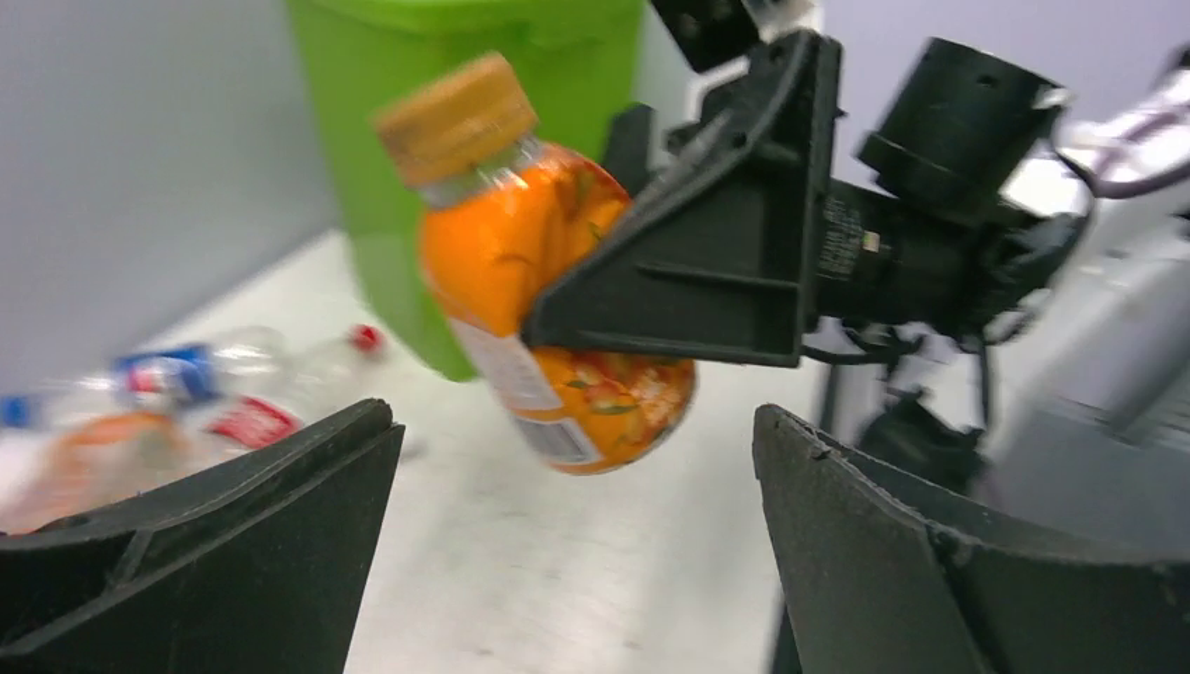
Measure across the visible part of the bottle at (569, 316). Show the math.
Real span ≈ 11.4 cm
Opposite edges: (438, 81), (646, 453)
Span in the image = √((646 - 438)² + (453 - 81)²) = 426 px
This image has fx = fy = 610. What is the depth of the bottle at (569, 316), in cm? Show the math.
Depth = focal length × real span / span in the image = 610 × 11.4 / 426 = 16.3 cm
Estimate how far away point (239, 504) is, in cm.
8.4
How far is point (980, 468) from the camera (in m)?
0.437
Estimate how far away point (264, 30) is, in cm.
69.9
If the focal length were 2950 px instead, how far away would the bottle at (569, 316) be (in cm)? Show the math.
Depth = focal length × real span / span in the image = 2950 × 11.4 / 426 = 78.9 cm
